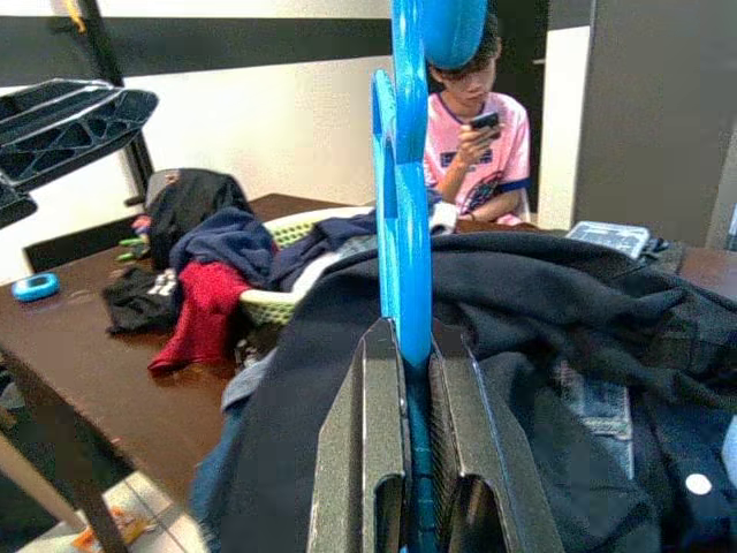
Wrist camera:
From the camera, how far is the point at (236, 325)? ~53.5 cm.
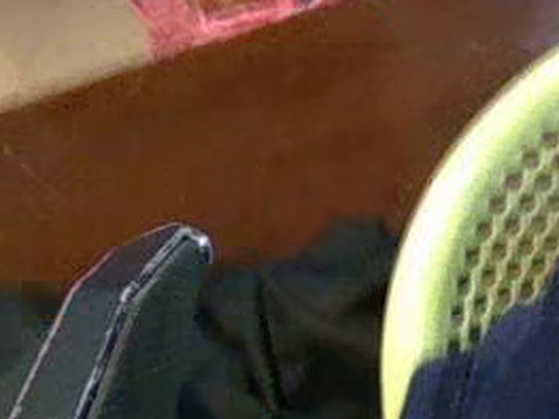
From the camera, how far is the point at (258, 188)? ~47.5 cm.
